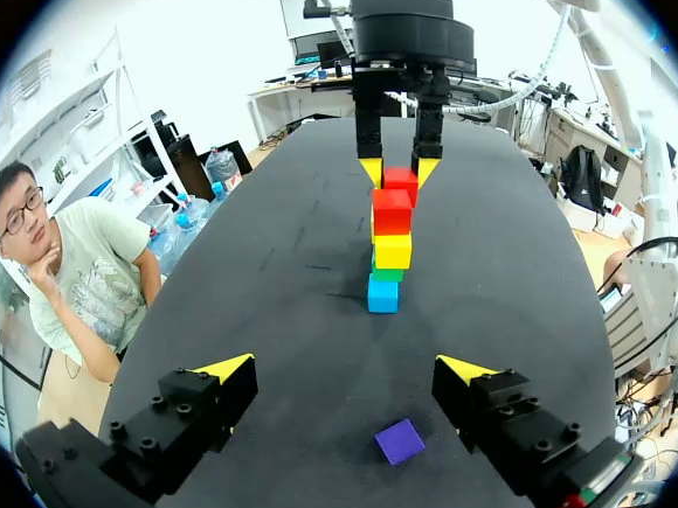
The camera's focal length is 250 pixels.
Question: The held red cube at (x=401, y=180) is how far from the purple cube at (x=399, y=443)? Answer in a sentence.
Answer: The purple cube at (x=399, y=443) and the held red cube at (x=401, y=180) sit about 8.7 in from each other.

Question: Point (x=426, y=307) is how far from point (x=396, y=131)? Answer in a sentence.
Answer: Point (x=396, y=131) and point (x=426, y=307) sit about 21.4 in from each other.

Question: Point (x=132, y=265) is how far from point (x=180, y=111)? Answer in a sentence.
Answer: Point (x=180, y=111) and point (x=132, y=265) sit about 78.1 in from each other.

